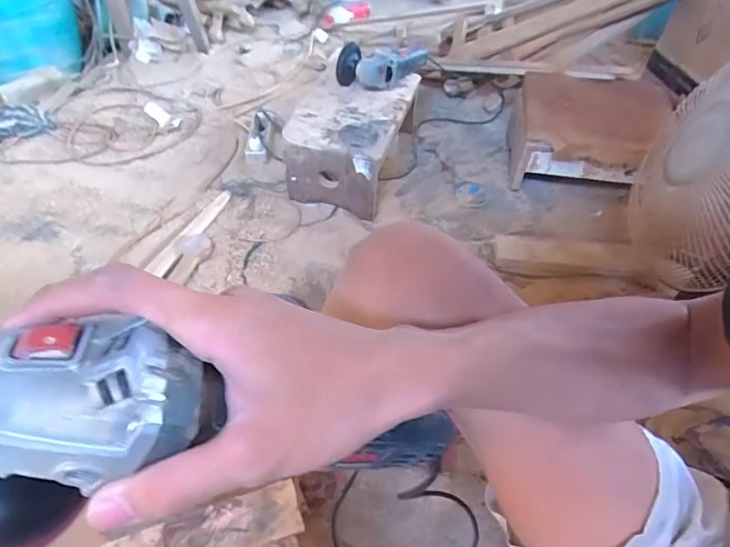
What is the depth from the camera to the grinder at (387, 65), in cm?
115.0
